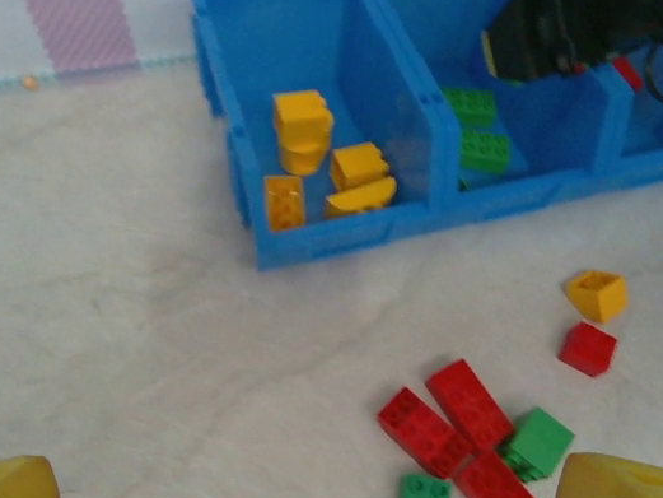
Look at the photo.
To get the single red brick near x=588, y=349 more centred, should the arm rotate the camera a bit right?
Answer:
yes
Which side should I shove the single yellow brick near x=596, y=296 from, right or left, so it slides out of the frame across the closer side edge?
Answer:
left
Would you need to subtract from the single red brick near x=588, y=349's x-coordinate to reach the centre's x?
Answer:
yes
If a curtain were drawn across the photo starting from the right edge, would the single yellow brick near x=596, y=296 be hidden before the centre is?
Answer:
yes
